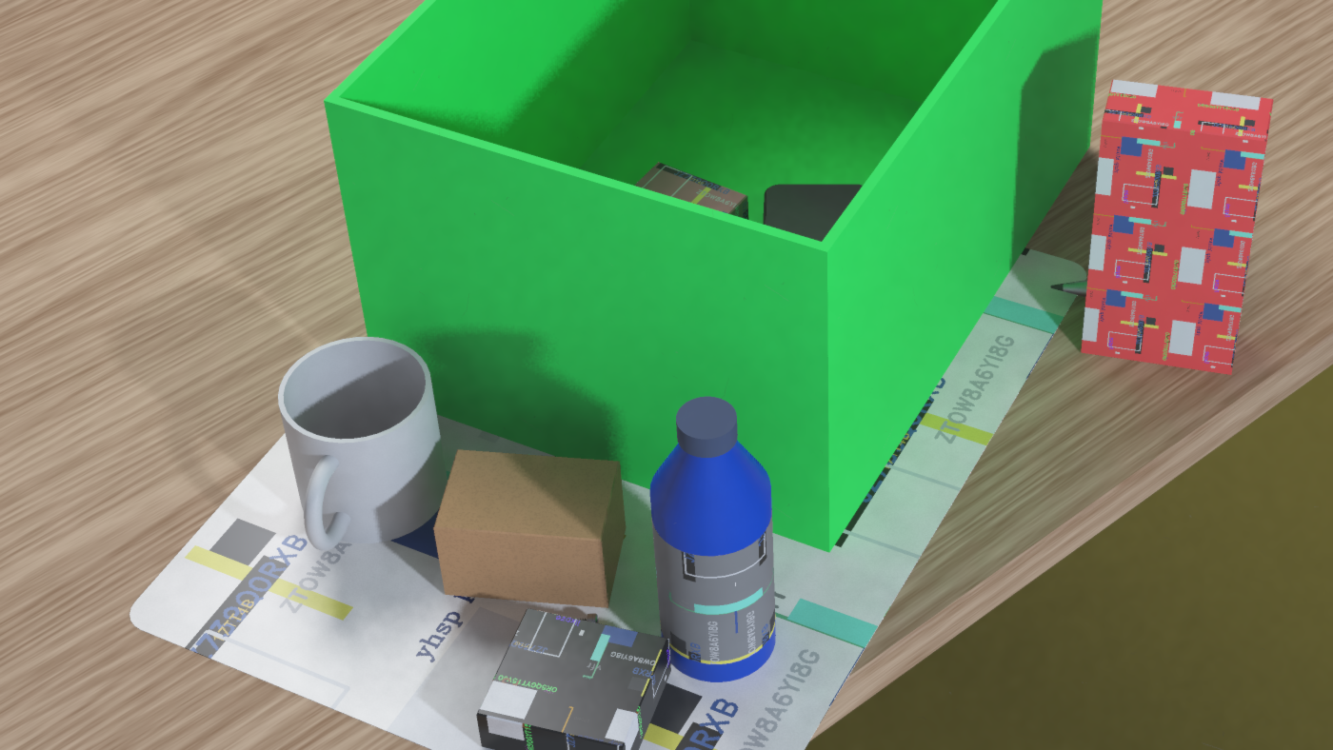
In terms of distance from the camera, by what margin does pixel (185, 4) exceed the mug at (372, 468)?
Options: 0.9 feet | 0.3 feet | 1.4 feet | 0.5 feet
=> 1.4 feet
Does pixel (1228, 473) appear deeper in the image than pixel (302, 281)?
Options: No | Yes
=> Yes
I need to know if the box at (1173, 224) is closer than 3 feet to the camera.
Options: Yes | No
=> No
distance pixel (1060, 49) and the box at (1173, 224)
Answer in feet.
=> 0.5 feet
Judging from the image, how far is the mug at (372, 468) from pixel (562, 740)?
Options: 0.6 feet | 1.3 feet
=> 0.6 feet
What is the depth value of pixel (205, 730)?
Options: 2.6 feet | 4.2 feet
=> 4.2 feet
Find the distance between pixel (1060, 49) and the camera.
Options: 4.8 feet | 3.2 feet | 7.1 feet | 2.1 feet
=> 4.8 feet
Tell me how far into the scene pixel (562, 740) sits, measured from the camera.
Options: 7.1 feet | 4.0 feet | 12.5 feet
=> 4.0 feet
